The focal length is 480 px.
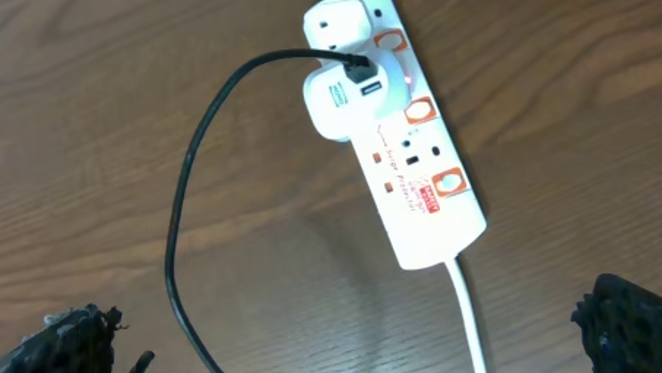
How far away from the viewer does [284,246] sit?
1.240ft

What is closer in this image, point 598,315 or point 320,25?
point 598,315

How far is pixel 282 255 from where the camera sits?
37.8cm

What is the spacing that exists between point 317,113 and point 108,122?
0.718 feet

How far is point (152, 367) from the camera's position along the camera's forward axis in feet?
1.332

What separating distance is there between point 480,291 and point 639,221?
0.115m

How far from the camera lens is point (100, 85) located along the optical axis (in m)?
0.425

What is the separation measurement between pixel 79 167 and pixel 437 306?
0.333m

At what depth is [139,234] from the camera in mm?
411

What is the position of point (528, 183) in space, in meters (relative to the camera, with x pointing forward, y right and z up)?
(0.333, 0.139, 0.002)

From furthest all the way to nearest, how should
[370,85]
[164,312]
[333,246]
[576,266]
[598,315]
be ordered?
[164,312] → [333,246] → [576,266] → [370,85] → [598,315]

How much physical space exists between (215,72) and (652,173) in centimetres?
33.4

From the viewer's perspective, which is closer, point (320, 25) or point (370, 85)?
point (370, 85)

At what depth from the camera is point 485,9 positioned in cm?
34.2

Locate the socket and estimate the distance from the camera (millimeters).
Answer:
(401, 154), 330 millimeters

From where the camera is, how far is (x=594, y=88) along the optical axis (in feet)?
1.061

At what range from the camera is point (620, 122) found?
1.046 ft

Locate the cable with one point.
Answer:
[171, 242]

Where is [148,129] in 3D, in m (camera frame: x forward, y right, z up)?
(0.412, -0.160, 0.050)
